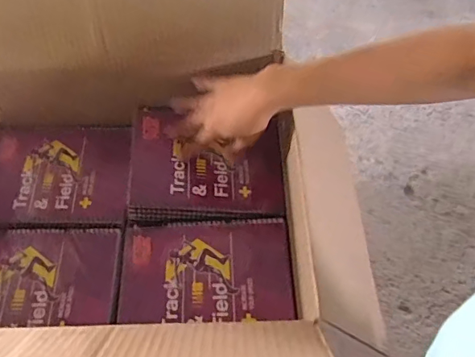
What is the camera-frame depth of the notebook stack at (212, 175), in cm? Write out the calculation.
Edges: (130, 164), (283, 164)
Actual span across the view: about 21.3 cm
Apparent span = 283 - 130 = 153 px
Focal length: about 470 px
Depth = focal length * actual span / apparent span = 470 * 21.3 / 153 = 65.4 cm
